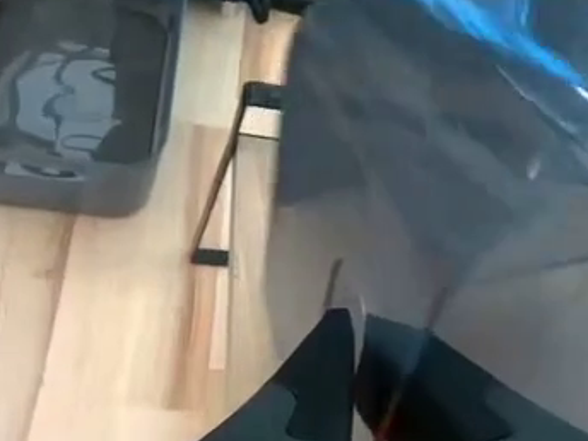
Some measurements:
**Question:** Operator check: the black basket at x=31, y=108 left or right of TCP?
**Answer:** left

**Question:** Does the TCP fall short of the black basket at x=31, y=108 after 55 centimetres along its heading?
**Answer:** no

